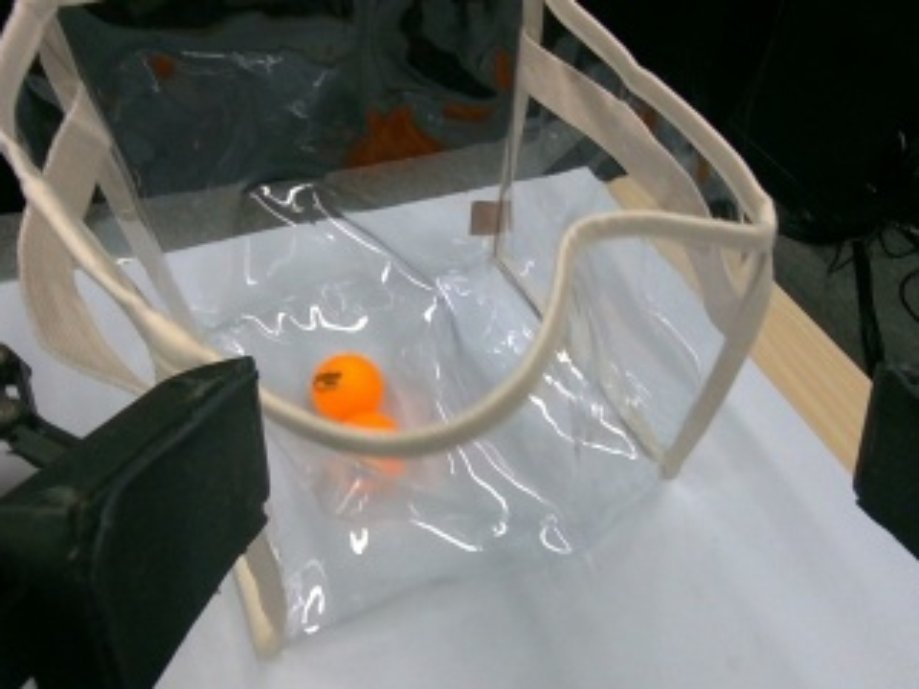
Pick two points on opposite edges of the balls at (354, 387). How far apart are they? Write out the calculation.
Physical size ≈ 3.9 cm
Edge pixels: (311, 387), (383, 387)
Size in pixels = 383 − 311 = 72 px
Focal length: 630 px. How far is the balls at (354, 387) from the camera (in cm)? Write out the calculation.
Distance = focal length × physical size / size in pixels = 630 × 3.9 / 72 = 34.1 cm
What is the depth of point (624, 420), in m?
0.39
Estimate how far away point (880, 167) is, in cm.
150.0
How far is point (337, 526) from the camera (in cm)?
32.6
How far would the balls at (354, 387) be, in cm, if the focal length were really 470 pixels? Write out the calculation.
Distance = focal length × physical size / size in pixels = 470 × 3.9 / 72 = 25.5 cm
